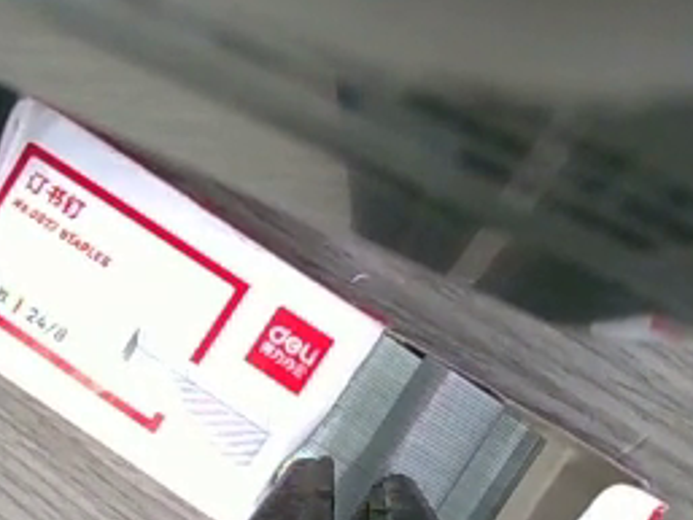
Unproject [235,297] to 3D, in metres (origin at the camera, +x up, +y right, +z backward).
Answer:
(-0.006, -0.017, -0.159)

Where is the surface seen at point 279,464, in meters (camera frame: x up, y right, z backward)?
(-0.030, -0.010, -0.155)

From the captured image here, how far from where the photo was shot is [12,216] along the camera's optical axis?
0.165m

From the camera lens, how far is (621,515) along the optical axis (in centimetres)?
15.3

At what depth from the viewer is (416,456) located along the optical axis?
0.156 metres

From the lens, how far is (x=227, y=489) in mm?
155

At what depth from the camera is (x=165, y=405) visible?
0.516 ft

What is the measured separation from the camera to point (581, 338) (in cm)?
16.2

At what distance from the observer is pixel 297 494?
13.2 cm

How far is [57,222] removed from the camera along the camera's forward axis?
16.4 cm

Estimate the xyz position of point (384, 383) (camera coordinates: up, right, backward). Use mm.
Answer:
(-19, 6, -157)

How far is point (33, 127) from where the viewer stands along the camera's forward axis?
16.7 cm
